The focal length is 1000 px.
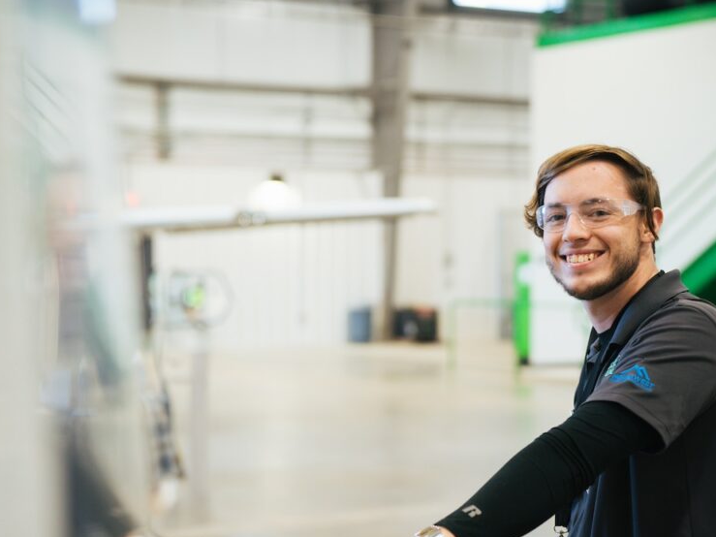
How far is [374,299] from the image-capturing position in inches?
909

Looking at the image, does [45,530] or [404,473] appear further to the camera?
[404,473]

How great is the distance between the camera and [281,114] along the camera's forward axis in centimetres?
2147

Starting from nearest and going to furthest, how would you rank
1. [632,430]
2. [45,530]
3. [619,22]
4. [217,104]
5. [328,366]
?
[45,530] → [632,430] → [619,22] → [328,366] → [217,104]

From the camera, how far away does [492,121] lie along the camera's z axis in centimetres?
2332

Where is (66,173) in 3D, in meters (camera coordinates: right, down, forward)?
(-0.25, -0.08, 0.86)

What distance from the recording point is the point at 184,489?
24.3 ft

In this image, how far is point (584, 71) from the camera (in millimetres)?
13456

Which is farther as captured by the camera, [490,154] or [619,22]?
[490,154]

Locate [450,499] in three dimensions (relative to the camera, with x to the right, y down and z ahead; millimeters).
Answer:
(663, 1666, 7207)

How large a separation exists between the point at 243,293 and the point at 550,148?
967 centimetres

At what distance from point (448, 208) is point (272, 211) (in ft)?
45.2

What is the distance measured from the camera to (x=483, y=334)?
22.6 m

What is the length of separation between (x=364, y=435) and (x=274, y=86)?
12.5 metres

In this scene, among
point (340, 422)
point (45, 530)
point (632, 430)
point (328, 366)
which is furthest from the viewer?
point (328, 366)

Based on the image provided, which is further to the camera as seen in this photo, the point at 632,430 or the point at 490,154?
the point at 490,154

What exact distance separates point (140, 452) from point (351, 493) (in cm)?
642

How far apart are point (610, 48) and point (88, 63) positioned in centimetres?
1307

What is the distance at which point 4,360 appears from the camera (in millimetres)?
664

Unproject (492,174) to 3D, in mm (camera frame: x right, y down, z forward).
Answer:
(3153, -2187, 23605)

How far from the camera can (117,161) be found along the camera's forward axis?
42.8 inches

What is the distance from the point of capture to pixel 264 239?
22.1 m

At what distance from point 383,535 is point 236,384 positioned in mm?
8638
